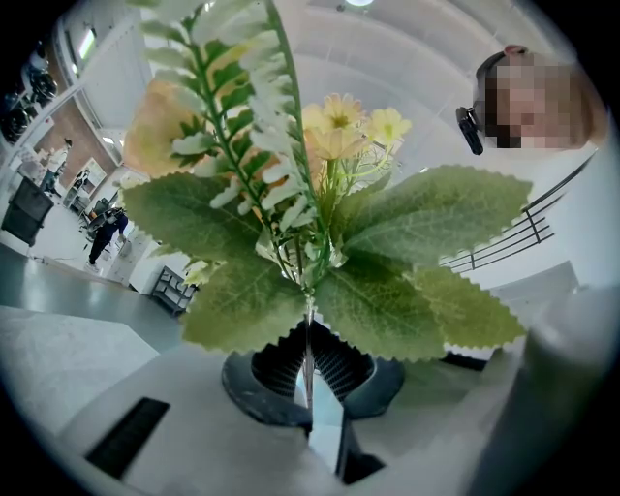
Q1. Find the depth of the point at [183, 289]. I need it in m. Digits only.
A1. 2.23

